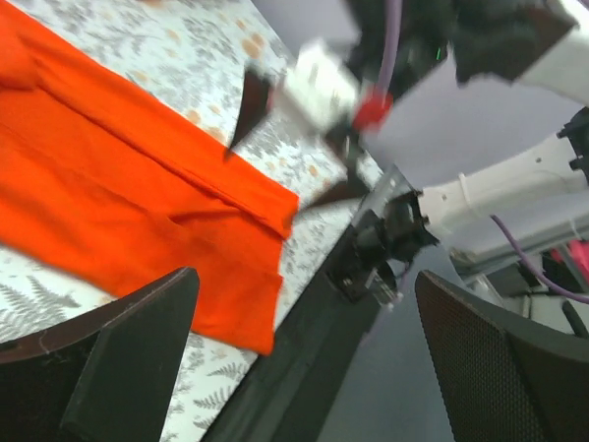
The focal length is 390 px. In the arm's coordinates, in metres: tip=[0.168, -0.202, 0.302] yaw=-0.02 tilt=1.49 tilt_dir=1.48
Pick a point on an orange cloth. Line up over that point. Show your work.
Orange cloth: pixel (121, 195)
Spot straight below the gripper: (90, 383)
Error right in the picture ≈ -0.026 m (measured parallel to the ground, though from here the point appears right of the landing spot)
Error up in the picture ≈ 0.184 m
Picture right, in the arm's axes = (cos(yaw), sin(yaw)) = (cos(-0.02), sin(-0.02)) = (1.000, -0.020)
Picture up, in the arm's axes = (-sin(yaw), cos(yaw)) = (0.020, 1.000)
Move = error right * picture right + error up * picture up = -0.026 * (1.000, -0.020) + 0.184 * (0.020, 1.000) = (-0.022, 0.185) m
New position = tip + move = (0.168, -0.202) + (-0.022, 0.185) = (0.146, -0.017) m
Distance to move = sqrt((-0.022)^2 + 0.185^2) = 0.186 m
Lined up before the move (within 0.02 m)? 0.186 >= 0.02, so no
